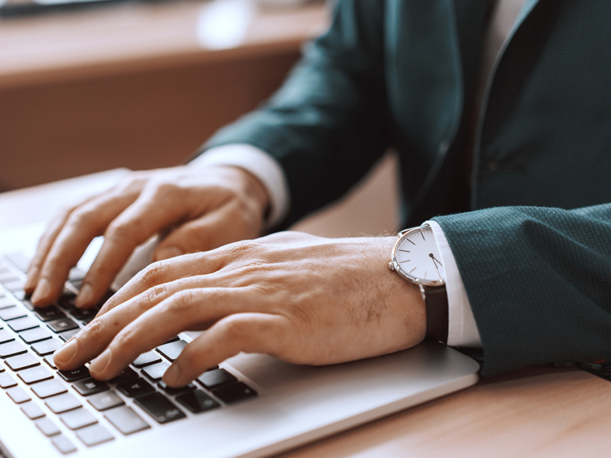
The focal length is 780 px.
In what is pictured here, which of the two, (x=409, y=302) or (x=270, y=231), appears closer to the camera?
(x=409, y=302)

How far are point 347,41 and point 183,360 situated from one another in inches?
28.5

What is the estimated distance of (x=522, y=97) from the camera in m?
0.80

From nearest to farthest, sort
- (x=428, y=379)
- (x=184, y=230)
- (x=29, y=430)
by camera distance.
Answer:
(x=29, y=430), (x=428, y=379), (x=184, y=230)

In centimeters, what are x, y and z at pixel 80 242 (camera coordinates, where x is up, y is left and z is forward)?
(-1, 18, 60)

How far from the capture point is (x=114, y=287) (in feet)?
1.94

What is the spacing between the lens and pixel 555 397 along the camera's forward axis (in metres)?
0.47

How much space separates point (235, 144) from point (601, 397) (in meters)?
0.47

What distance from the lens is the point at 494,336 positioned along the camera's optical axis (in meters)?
0.47

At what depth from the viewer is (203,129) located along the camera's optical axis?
7.02ft

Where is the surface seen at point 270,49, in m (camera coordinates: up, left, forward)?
(0.39, 0.08, 1.72)

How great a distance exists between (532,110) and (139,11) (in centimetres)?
147

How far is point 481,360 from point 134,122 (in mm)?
1626

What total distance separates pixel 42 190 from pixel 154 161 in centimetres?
122

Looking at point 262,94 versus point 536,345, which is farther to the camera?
point 262,94

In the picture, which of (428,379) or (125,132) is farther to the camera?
(125,132)

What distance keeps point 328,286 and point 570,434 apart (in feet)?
0.51

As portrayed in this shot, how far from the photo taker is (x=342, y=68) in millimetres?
1036

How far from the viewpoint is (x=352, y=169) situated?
1.00 metres

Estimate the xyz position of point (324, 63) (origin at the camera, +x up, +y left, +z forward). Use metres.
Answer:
(0.22, -0.02, 1.04)

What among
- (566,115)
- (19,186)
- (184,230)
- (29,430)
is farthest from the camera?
(19,186)

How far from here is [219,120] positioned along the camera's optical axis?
2132 mm

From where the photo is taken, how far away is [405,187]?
1.06 m
